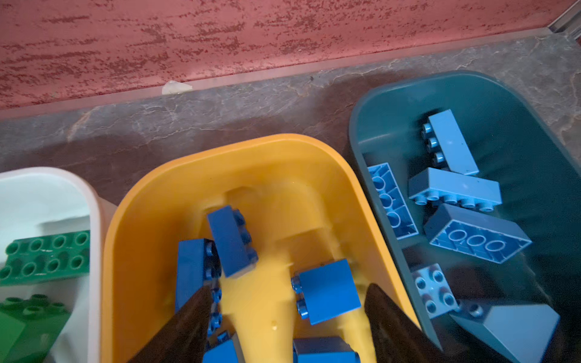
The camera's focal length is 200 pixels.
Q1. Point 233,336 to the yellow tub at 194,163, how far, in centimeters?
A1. approximately 12.2 centimeters

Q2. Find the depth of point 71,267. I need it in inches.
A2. approximately 5.9 inches

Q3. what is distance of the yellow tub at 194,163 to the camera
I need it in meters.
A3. approximately 0.144 meters

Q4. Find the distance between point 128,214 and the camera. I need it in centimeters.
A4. approximately 13.0 centimeters

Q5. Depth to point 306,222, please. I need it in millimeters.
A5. approximately 193 millimeters

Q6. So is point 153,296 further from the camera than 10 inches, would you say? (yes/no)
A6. no

